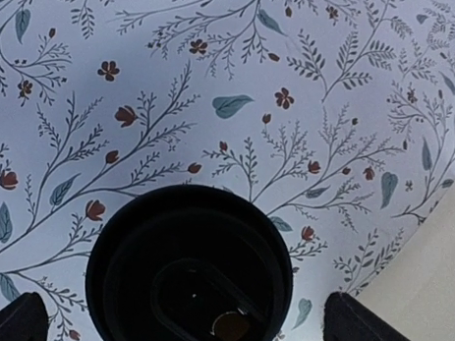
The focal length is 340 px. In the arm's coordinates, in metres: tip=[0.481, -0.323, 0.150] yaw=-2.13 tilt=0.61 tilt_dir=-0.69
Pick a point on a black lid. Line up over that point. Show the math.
Black lid: pixel (190, 269)
Going straight down, the gripper lands at: (179, 293)
Offset right in the picture: about 0.004 m
Offset up in the picture: about 0.010 m
Picture right, in the arm's axes = (cos(yaw), sin(yaw)) = (cos(-2.13), sin(-2.13)) = (-0.531, -0.848)
Picture up, in the arm's axes = (-sin(yaw), cos(yaw)) = (0.848, -0.531)
Move = offset right * picture right + offset up * picture up = 0.004 * (-0.531, -0.848) + 0.010 * (0.848, -0.531) = (0.006, -0.009) m
Goal = tip + move = (0.481, -0.323) + (0.006, -0.009) = (0.487, -0.332) m
Length of the move = sqrt(0.006^2 + (-0.009)^2) = 0.011 m
Already lined up (within 0.02 m)? 0.011 < 0.02, so yes
